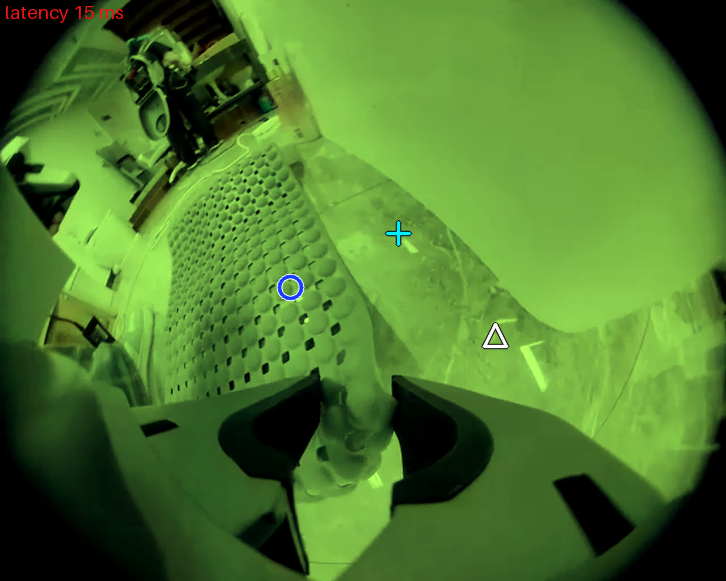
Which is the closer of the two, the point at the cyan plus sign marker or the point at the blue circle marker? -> point at the blue circle marker
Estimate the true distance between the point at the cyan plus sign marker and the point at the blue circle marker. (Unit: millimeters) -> 120
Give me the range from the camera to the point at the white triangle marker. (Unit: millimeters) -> 115
